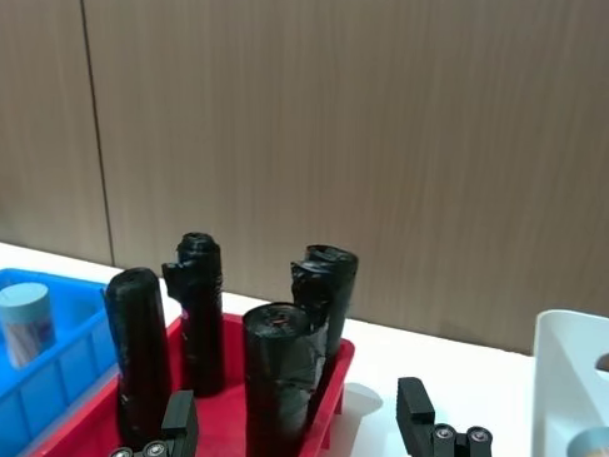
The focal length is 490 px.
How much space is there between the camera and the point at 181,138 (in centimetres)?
63.9

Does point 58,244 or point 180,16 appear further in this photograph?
point 58,244

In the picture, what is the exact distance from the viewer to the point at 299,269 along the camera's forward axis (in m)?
0.413

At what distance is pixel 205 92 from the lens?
23.90 inches

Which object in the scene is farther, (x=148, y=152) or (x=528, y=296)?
(x=148, y=152)

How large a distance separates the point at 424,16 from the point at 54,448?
0.499 metres

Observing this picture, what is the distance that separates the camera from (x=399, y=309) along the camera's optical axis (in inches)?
24.39

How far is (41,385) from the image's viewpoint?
414 millimetres

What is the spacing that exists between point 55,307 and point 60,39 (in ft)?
1.169

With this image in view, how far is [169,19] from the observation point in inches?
23.30

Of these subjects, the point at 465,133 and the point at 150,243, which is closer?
the point at 465,133

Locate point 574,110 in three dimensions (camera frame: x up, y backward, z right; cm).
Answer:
(11.4, -48.8, 26.2)

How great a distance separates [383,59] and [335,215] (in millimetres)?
186

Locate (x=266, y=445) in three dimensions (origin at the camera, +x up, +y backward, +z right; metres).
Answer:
(-0.149, -0.333, -0.026)

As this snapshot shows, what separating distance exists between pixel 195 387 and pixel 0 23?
1.881 ft

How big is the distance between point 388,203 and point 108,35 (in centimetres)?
41.2

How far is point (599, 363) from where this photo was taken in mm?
556

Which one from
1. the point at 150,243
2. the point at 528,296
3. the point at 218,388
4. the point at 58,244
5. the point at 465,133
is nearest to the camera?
the point at 218,388

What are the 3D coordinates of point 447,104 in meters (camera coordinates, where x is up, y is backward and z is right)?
(0.129, -0.525, 0.149)

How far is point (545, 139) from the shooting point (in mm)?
505

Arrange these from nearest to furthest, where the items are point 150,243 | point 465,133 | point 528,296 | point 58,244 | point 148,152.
point 465,133
point 528,296
point 148,152
point 150,243
point 58,244

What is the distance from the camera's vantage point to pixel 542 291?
0.555 meters

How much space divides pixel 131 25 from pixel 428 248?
454mm
